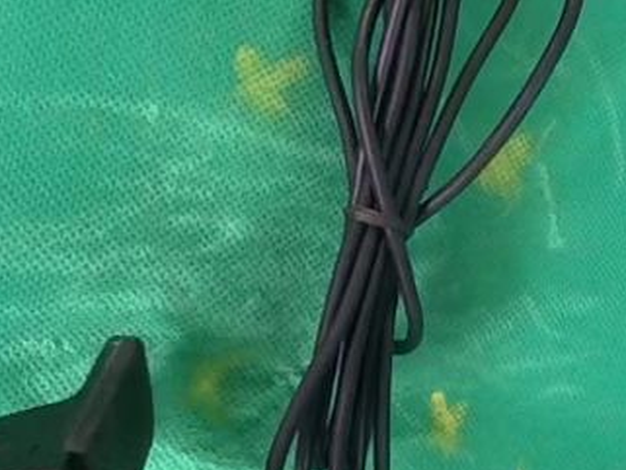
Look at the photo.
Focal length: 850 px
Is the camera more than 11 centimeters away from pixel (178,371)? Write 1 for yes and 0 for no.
1
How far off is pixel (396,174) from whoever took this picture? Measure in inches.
Pixel (396,174) is at a depth of 6.2 inches.
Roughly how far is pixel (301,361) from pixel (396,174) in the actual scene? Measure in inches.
A straight line from pixel (301,361) to pixel (396,174) would be 1.8 inches long.
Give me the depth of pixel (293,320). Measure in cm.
The distance between the lens and pixel (293,320) is 17.3 centimeters.
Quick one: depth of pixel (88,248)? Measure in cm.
The depth of pixel (88,248) is 15.8 centimeters.
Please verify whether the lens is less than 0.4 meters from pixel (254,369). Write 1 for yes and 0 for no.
1
